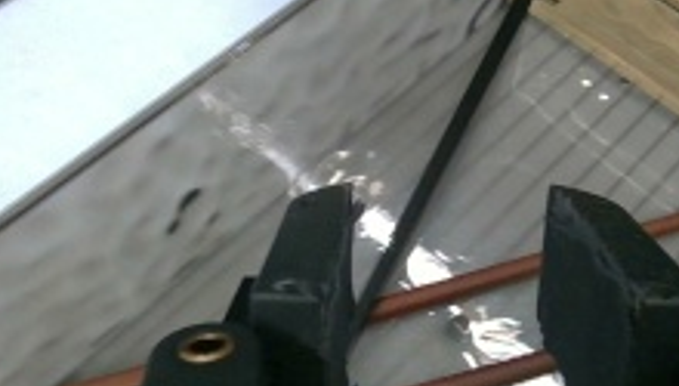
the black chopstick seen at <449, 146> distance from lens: 0.235 m
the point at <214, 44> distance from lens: 0.272 m
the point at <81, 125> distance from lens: 0.258 m
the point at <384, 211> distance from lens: 0.227 m
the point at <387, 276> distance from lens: 0.214 m
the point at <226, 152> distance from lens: 0.196 m
